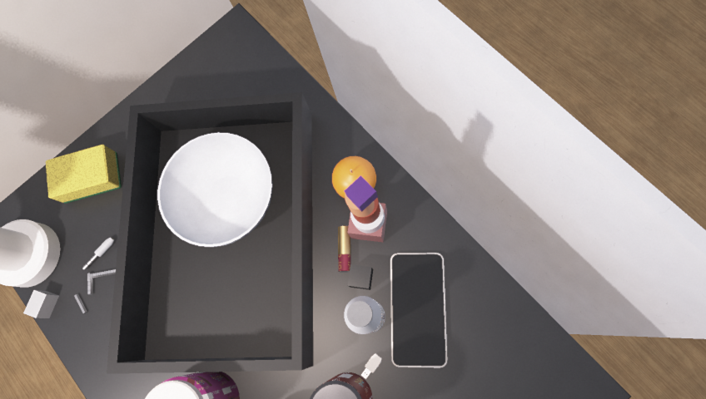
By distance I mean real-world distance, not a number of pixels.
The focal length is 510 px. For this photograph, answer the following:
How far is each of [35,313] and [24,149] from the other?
334 mm

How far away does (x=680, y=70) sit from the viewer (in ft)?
4.729

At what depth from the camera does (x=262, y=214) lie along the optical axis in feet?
2.331

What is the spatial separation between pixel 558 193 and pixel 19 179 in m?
0.948

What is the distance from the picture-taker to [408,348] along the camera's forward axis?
69.6cm

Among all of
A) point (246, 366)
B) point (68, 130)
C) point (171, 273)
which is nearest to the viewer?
point (246, 366)

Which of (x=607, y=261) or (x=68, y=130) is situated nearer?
(x=607, y=261)

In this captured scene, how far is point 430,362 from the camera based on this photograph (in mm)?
688

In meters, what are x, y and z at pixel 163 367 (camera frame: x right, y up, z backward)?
(-0.245, -0.218, -0.661)

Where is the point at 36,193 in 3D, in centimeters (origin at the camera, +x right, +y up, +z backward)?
(-51.3, 1.0, -82.9)

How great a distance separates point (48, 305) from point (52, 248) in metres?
0.086

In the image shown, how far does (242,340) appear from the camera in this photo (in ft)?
2.394

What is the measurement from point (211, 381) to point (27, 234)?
1.253 ft

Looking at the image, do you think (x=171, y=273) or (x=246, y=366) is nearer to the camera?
(x=246, y=366)

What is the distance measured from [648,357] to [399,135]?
834 millimetres

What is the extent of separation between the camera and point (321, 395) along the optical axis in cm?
58.6

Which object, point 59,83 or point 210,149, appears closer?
point 210,149

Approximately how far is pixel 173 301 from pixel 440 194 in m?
0.722

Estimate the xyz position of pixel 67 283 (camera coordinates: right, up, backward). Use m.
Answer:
(-0.439, -0.130, -0.785)

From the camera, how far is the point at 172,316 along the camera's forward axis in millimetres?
750

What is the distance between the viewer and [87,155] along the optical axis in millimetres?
790

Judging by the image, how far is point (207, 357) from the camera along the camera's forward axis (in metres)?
0.730

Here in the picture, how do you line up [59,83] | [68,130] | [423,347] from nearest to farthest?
[423,347] < [59,83] < [68,130]
